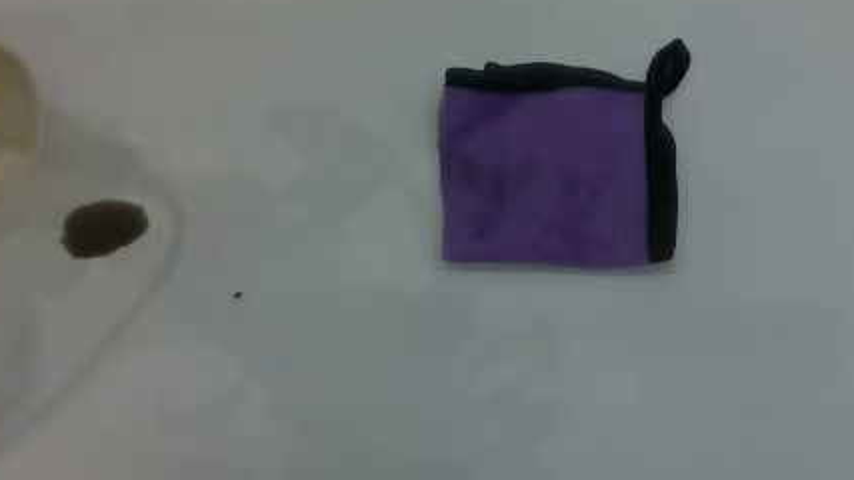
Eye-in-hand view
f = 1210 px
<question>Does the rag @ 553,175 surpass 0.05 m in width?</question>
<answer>Yep</answer>
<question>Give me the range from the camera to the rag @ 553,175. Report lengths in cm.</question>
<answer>About 60.1 cm</answer>
